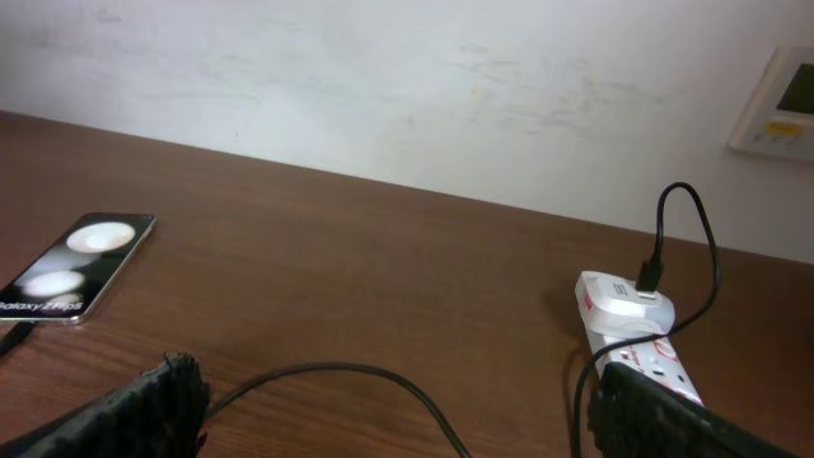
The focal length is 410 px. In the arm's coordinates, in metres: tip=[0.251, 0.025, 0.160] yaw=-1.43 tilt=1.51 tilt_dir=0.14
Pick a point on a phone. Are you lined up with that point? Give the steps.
Phone: pixel (55, 293)
Spot straight below the gripper: below the picture
Error right in the picture ≈ -0.268 m
Error up in the picture ≈ 0.199 m
Picture right, in the arm's axes = (cos(yaw), sin(yaw)) = (cos(-1.43), sin(-1.43)) = (0.140, -0.990)
Picture up, in the arm's axes = (-sin(yaw), cos(yaw)) = (0.990, 0.140)
Move = error right * picture right + error up * picture up = -0.268 * (0.140, -0.990) + 0.199 * (0.990, 0.140) = (0.159, 0.293) m
New position = tip + move = (0.251, 0.025) + (0.159, 0.293) = (0.410, 0.318) m
Length of the move = sqrt(0.159^2 + 0.293^2) = 0.333 m
Lined up (within 0.02 m)? 0.333 >= 0.02, so no
